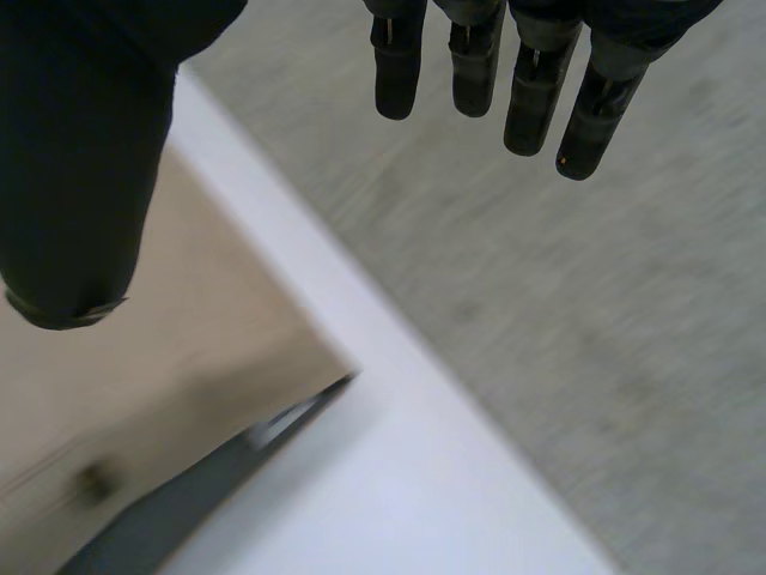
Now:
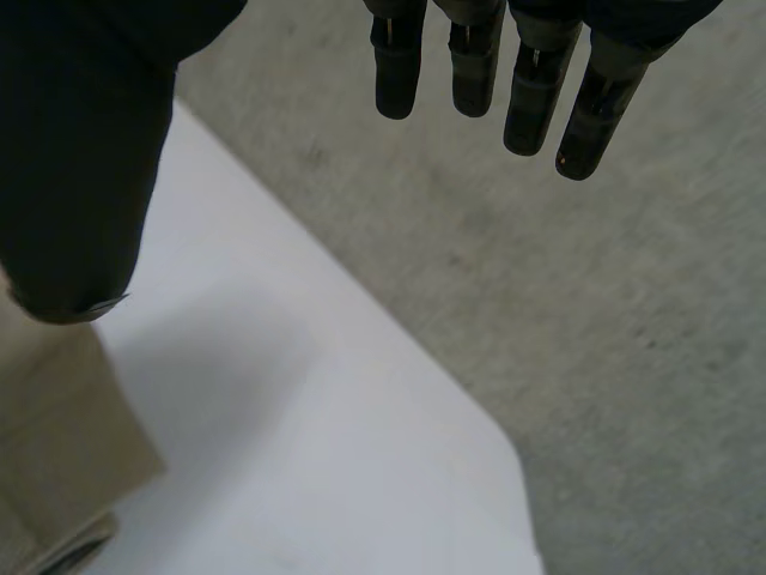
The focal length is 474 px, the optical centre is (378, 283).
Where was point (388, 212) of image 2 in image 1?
[535, 370]
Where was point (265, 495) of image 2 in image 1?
out of view
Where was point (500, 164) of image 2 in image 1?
[661, 334]
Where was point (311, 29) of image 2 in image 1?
[469, 200]
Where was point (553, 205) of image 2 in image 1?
[726, 381]
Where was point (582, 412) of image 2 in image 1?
out of view
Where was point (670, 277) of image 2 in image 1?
out of view
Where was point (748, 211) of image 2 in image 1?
out of view
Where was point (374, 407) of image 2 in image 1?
out of view
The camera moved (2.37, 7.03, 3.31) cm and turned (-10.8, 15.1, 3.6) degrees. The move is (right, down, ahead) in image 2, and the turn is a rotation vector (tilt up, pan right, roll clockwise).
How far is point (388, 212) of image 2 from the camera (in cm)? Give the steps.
Same point in image 1: (535, 370)
Lens distortion: small
Corrected for the turn = (535, 370) rotated by (10.8, -15.1, -3.6) degrees = (405, 272)
Disparity in y = 272 - 212 = 60 px
Pixels from centre = 272 - 283 = -11 px
Depth = (focal length * move down - pixels from centre * move ahead) / disparity = (474 * 7.03 - (-11) * 3.31) / 60 = (3332.22 - (-36.41)) / 60 = 3368.63 / 60 = 56.1 cm
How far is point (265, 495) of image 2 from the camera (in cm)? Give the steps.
Same point in image 1: out of view, so can't triangulate
Depth by eye: about 26.1 cm
